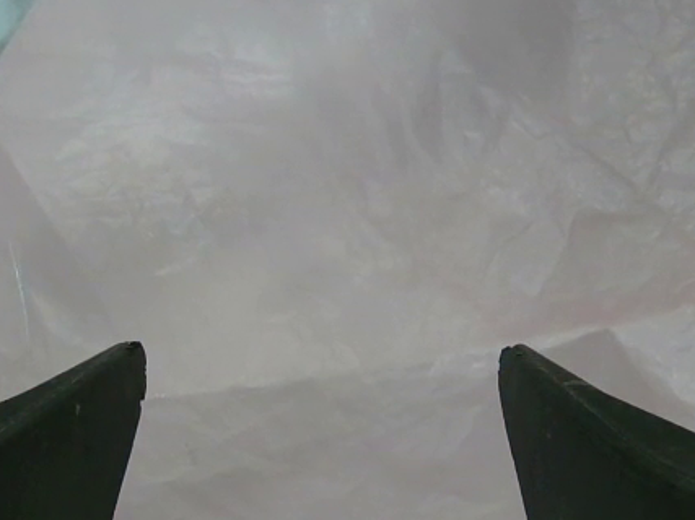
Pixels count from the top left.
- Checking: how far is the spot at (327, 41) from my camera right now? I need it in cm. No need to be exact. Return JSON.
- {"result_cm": 26}
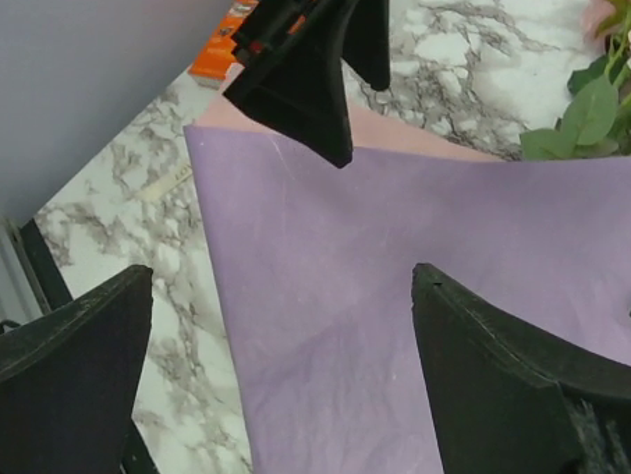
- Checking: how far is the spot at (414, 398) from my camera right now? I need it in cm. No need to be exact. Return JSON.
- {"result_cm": 41}
